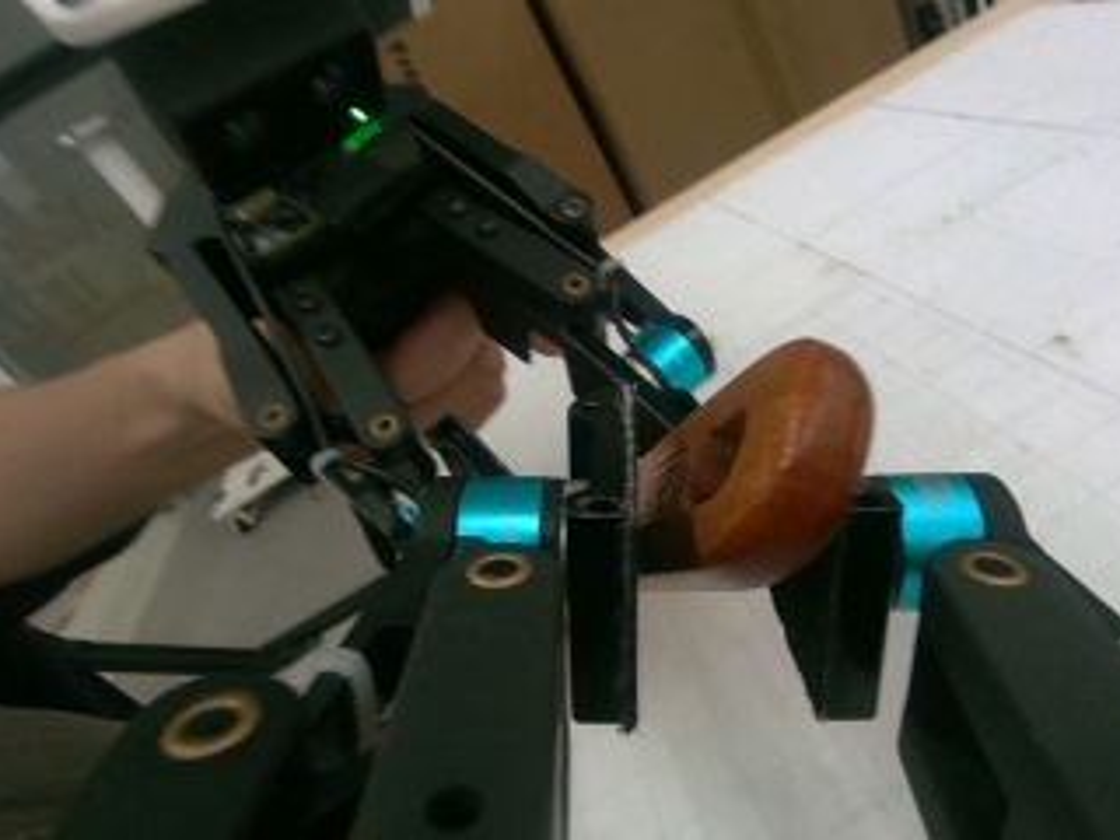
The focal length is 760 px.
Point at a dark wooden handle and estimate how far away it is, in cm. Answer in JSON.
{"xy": [750, 474], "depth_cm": 7.6}
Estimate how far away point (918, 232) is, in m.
0.353
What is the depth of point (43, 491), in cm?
31.7
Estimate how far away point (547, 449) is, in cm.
36.0
